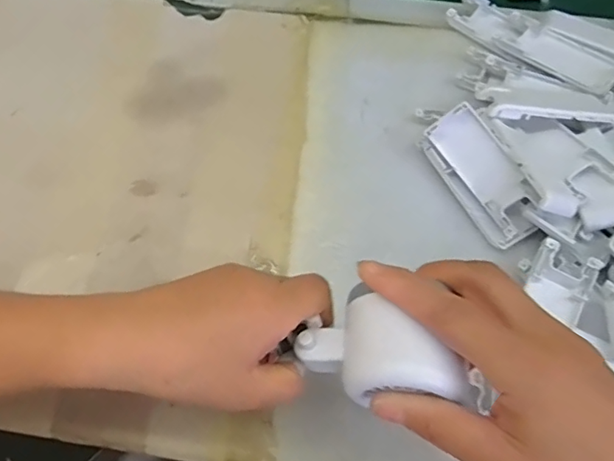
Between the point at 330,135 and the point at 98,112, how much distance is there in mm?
211

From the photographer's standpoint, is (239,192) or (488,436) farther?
(239,192)

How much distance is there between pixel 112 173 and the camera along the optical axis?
1.295 feet

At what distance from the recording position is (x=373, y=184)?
0.42 metres

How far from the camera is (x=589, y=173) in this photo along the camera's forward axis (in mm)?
404

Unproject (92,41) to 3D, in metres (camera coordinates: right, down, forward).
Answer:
(-0.209, -0.184, 0.444)

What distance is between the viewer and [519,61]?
1.483 ft

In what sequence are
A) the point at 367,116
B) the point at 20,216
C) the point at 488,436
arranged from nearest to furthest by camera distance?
the point at 488,436, the point at 20,216, the point at 367,116

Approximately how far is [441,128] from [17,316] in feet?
1.06

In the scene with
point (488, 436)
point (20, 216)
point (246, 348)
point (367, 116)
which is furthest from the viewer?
point (367, 116)

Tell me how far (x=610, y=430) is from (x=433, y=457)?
15.3 cm

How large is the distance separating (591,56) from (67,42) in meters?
0.48

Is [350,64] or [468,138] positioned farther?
[350,64]

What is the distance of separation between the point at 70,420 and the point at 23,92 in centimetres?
29.2

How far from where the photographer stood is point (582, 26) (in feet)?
1.58

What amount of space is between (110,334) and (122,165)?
0.697ft

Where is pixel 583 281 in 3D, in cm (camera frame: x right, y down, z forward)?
(19.6, 3.5, 37.6)

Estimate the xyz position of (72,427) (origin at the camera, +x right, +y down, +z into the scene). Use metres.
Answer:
(-0.163, 0.137, 0.331)

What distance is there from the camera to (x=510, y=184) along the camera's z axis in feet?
1.29

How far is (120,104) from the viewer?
425mm

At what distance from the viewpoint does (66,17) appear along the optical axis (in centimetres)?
44.9

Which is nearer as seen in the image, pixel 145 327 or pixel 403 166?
pixel 145 327

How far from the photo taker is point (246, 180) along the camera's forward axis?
409mm
